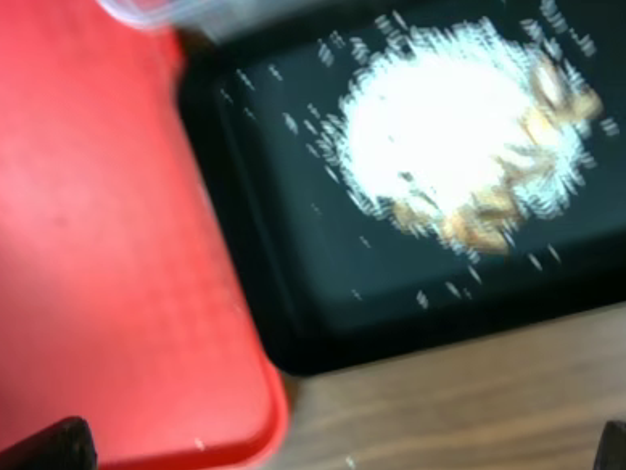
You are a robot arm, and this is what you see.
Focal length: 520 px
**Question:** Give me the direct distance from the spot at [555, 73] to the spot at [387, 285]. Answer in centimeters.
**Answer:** 14.8 cm.

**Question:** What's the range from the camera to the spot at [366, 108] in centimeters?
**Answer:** 29.0 cm.

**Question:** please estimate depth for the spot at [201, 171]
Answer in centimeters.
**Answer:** 27.9 cm.

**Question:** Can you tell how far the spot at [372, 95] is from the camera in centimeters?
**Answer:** 28.8 cm.

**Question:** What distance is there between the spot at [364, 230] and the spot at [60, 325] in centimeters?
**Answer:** 21.5 cm.

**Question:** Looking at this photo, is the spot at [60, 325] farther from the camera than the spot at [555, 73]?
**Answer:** Yes.

